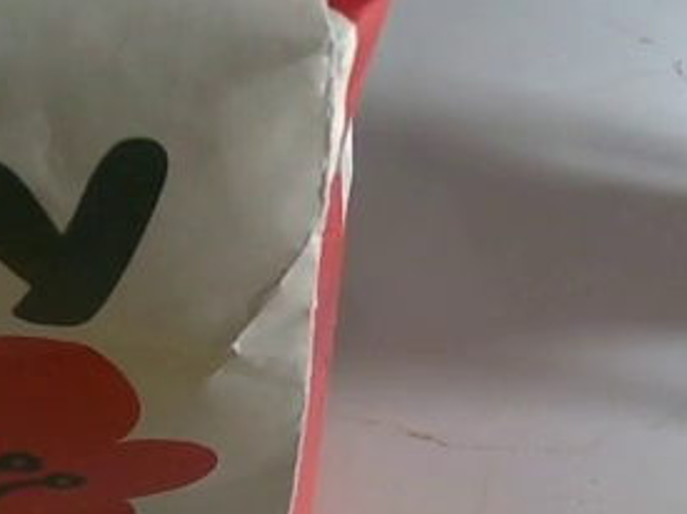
### Looking from the camera, how much further away is pixel 605,13 than pixel 620,248?
~3.5 in

### Pixel 620,245 — depth?
~15.4 in

### If I drew a straight line from pixel 605,13 to pixel 620,248, how long would it be?
~5.8 in

### Distance from camera to pixel 418,280: does it exceed 6.4 in?
Yes

### What's the distance to pixel 440,330 from the camera position?
~14.0 in

### What distance separates pixel 418,280 from pixel 628,230?
~3.7 in

### How far does the camera sit from pixel 655,238?
~15.5 in

